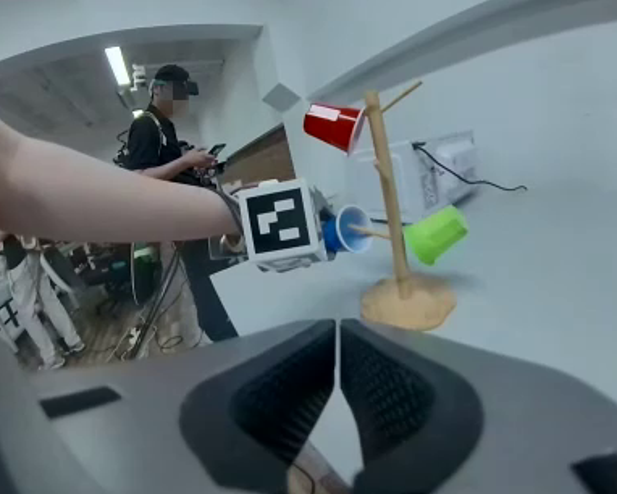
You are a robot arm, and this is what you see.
<question>Depth of the spot at <390, 120> from the viewer (cm)? Digits only.</question>
<answer>121.6</answer>
<question>Depth of the spot at <432, 121> from the viewer (cm)? Digits only.</question>
<answer>100.5</answer>
<question>Depth of the spot at <181, 343> from the viewer (cm)? Digits only.</question>
<answer>173.7</answer>
<question>Depth of the spot at <404, 126> from the viewer (cm)? Digits only.</question>
<answer>115.5</answer>
